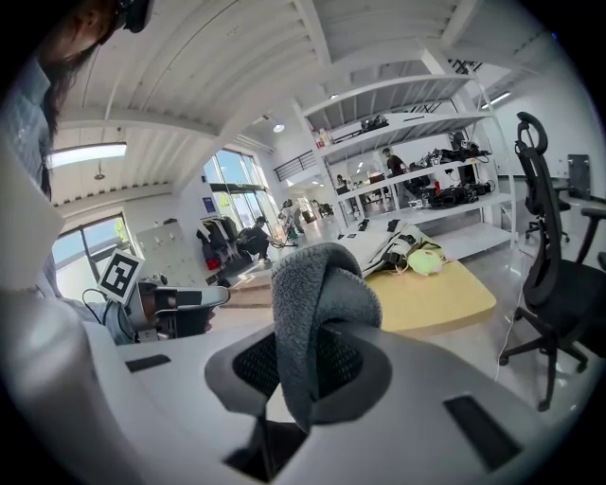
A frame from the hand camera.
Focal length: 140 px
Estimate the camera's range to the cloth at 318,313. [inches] 3.0 inches
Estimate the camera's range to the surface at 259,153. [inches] 244.3 inches
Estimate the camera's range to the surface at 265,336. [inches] 2.8 inches
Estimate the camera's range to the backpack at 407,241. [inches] 16.0 inches
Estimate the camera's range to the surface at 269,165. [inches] 266.1 inches
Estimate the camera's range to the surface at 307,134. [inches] 42.7 inches
